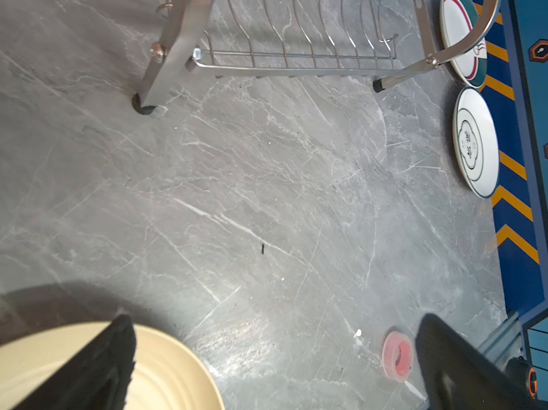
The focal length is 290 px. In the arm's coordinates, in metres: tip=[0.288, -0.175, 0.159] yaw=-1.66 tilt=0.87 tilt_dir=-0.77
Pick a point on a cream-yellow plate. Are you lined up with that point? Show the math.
Cream-yellow plate: at (174, 398)
Where the gripper would land if lowered vertically: (152, 272)
Error right in the picture ~ 0.022 m
Error up in the picture ~ -0.084 m
Picture right, in the arm's axes = (cos(yaw), sin(yaw)) = (cos(-1.66), sin(-1.66)) = (-0.089, -0.996)
Picture up, in the arm's axes = (-sin(yaw), cos(yaw)) = (0.996, -0.089)
Move = error right * picture right + error up * picture up = 0.022 * (-0.089, -0.996) + (-0.084) * (0.996, -0.089) = (-0.086, -0.014) m
Target = tip + move = (0.288, -0.175) + (-0.086, -0.014) = (0.202, -0.189) m
Length of the move = sqrt((-0.086)**2 + (-0.014)**2) = 0.087 m
Lined up (within 0.02 m)? 0.087 >= 0.02, so no
